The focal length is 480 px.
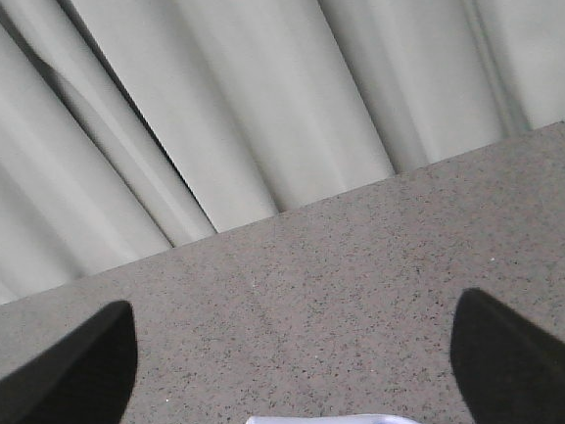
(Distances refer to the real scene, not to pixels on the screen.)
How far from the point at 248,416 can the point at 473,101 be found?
419 mm

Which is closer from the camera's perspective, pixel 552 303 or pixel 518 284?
pixel 552 303

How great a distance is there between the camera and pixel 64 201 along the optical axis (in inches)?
27.75

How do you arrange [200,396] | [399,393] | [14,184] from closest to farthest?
[399,393] → [200,396] → [14,184]

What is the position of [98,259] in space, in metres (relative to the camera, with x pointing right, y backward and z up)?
(-0.283, -0.753, -0.074)

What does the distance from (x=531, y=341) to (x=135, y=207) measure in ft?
2.14

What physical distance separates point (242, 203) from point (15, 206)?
1.111ft

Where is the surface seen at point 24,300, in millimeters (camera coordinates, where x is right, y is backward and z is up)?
(-408, -783, -139)

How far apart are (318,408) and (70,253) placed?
0.53 metres

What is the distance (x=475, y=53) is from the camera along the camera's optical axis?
0.54 meters

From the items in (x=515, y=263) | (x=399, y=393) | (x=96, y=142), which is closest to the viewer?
(x=399, y=393)

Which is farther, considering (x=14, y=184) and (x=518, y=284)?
(x=14, y=184)

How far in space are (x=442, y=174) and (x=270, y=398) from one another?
32.2 cm

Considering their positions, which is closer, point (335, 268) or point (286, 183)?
point (335, 268)

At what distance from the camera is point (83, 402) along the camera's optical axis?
0.09 m

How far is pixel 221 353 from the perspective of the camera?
478mm

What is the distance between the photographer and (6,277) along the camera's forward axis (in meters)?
0.77

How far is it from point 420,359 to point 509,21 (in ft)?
1.24

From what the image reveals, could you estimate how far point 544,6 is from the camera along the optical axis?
19.30 inches

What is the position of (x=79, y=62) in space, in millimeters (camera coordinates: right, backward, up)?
(-237, -568, 176)

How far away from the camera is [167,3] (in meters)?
0.55

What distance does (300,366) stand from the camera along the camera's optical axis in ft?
1.38

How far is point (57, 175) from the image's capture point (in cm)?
66.6
